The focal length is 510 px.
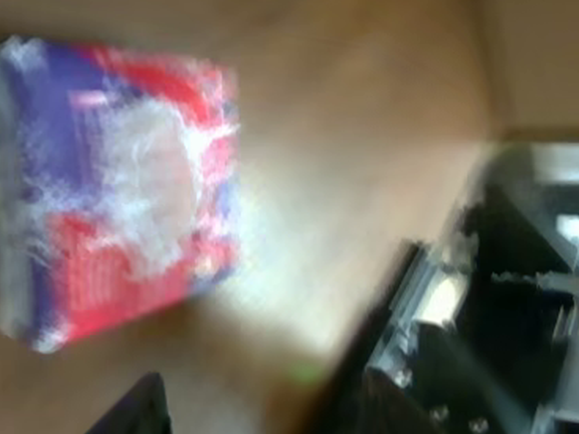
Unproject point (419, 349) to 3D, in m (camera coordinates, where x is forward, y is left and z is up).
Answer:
(0.270, -0.068, -0.070)

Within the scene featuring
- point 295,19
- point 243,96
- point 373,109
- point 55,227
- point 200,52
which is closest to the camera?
point 55,227

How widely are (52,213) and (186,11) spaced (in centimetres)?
17.5

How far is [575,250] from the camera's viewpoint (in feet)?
1.025

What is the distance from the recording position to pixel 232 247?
0.300 m

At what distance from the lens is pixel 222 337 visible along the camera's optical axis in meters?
0.378

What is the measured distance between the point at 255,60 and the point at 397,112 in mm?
219

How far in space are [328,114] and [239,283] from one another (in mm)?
171

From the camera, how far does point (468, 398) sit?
25.9 cm

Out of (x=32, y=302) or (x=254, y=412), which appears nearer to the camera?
(x=32, y=302)

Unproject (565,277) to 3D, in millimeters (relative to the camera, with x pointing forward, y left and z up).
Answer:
(311, -164, -36)

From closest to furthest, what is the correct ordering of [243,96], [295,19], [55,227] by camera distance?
[55,227]
[243,96]
[295,19]

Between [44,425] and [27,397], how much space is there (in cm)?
2.2

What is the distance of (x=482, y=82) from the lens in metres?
0.720

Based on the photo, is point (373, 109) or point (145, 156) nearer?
point (145, 156)

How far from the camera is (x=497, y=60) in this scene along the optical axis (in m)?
0.751

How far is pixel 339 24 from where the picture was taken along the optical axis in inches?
17.75

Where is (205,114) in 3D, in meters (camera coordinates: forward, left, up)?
(0.268, 0.045, 0.054)

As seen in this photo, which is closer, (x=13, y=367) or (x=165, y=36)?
(x=13, y=367)

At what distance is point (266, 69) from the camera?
0.385m

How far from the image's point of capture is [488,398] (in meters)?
0.253

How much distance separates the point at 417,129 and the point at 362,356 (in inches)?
10.14

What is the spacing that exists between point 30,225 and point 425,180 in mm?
484
